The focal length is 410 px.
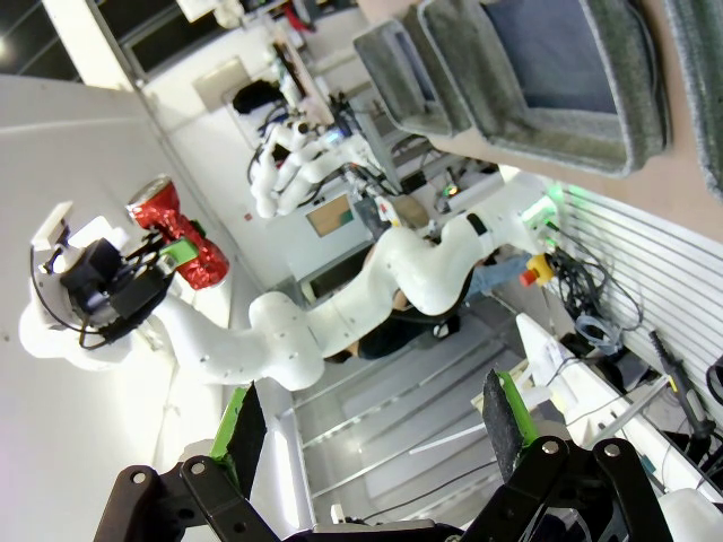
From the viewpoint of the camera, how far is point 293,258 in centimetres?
612.3

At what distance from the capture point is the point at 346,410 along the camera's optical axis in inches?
161.63

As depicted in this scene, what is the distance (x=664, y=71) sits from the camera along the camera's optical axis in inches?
10.24

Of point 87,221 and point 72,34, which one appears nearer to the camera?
point 87,221

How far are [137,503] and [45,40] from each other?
21.718ft

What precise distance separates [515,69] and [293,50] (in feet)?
5.657

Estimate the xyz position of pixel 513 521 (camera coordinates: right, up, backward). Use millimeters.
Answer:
(32, -50, -72)

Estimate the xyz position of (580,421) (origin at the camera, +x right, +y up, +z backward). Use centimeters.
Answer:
(62.7, -40.4, -102.0)

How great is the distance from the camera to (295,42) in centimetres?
469.2

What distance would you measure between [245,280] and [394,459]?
3.467 m

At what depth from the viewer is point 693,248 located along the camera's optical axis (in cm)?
49.7

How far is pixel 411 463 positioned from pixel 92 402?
101.85 inches

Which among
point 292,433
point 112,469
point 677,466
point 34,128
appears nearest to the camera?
point 677,466

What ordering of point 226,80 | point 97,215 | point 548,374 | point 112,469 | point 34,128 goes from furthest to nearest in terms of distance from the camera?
point 226,80 > point 97,215 > point 34,128 > point 112,469 > point 548,374

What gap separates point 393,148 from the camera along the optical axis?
7.628 ft

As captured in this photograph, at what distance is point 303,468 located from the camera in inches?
131.35

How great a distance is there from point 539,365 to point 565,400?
0.152 m

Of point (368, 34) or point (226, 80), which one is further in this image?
point (226, 80)

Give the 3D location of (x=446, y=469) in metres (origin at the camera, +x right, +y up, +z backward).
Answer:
(0.717, -1.567, -3.145)

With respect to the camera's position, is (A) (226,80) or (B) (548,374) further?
(A) (226,80)

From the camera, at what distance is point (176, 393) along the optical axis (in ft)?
8.331

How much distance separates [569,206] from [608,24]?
0.608 metres

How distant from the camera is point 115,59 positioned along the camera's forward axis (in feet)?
14.179
